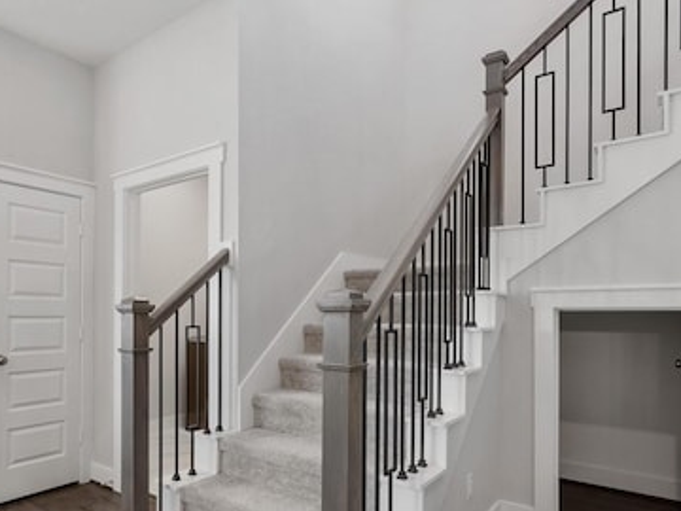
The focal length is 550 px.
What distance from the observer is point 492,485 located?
3246mm

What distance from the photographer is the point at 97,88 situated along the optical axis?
12.9 ft

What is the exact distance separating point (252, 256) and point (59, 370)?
1702mm

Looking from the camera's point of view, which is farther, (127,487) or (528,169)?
(528,169)

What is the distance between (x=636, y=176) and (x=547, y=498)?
1.81 metres

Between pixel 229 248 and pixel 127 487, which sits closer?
pixel 127 487

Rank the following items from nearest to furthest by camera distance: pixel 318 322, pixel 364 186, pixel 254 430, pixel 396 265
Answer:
pixel 396 265 < pixel 254 430 < pixel 318 322 < pixel 364 186

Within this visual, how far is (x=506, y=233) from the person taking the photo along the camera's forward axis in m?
3.41

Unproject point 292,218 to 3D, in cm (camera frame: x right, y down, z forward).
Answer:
(-32, -22, 342)

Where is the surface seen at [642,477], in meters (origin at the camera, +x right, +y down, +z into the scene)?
(2.03, 1.55, 4.04)

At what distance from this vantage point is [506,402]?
3435 millimetres

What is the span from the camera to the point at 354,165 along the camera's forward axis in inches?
161

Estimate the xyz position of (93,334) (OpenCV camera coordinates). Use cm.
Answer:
(-182, 57, 375)

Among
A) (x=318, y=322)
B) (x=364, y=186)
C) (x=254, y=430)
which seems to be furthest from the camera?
(x=364, y=186)

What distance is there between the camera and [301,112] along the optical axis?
3545mm

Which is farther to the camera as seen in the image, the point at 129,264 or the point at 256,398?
the point at 129,264

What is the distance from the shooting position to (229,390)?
2932 millimetres

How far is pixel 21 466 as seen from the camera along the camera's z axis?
3219 millimetres

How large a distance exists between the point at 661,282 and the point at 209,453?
8.19 ft

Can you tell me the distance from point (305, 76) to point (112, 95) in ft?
4.60

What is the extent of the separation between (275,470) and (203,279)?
3.45 feet

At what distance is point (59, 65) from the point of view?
374cm

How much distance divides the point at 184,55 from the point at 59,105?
1067mm
